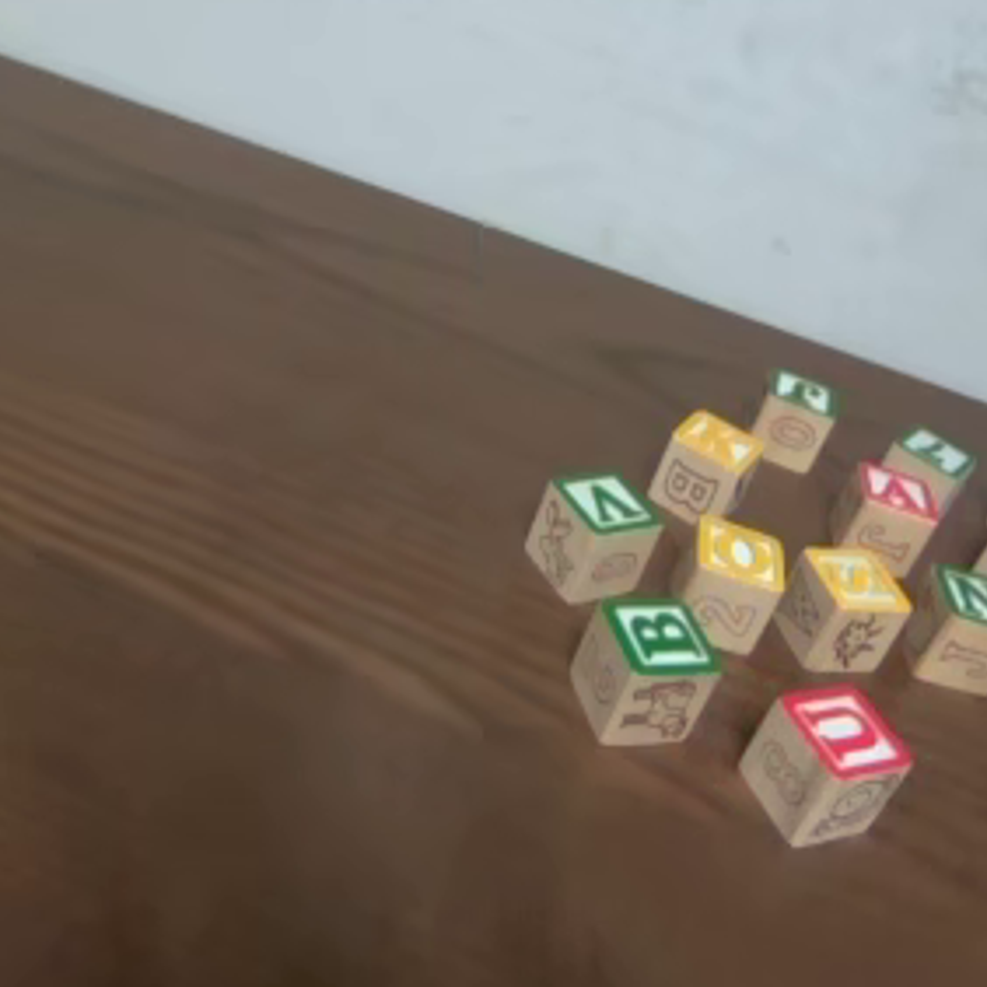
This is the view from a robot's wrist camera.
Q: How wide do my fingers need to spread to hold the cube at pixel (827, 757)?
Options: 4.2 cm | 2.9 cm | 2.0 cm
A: 4.2 cm
